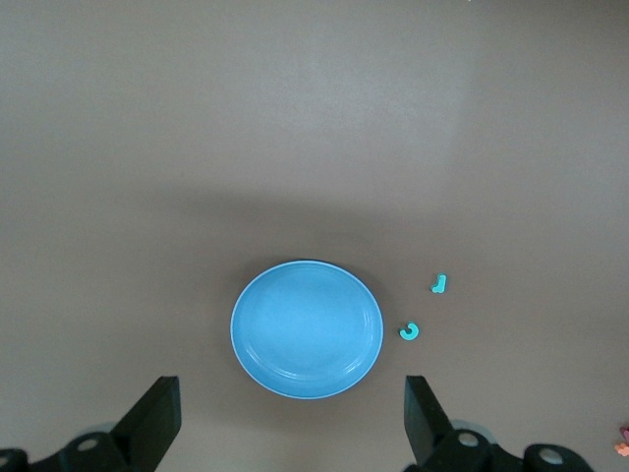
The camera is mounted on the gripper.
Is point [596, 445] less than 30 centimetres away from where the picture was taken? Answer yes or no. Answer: no
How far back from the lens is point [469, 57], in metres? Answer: about 0.435 metres
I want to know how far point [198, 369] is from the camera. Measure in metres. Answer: about 0.534 metres
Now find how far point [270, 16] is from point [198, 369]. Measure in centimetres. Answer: about 46.1 centimetres
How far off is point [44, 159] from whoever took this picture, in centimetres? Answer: about 46.5 centimetres
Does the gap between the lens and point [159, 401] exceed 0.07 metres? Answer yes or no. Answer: yes
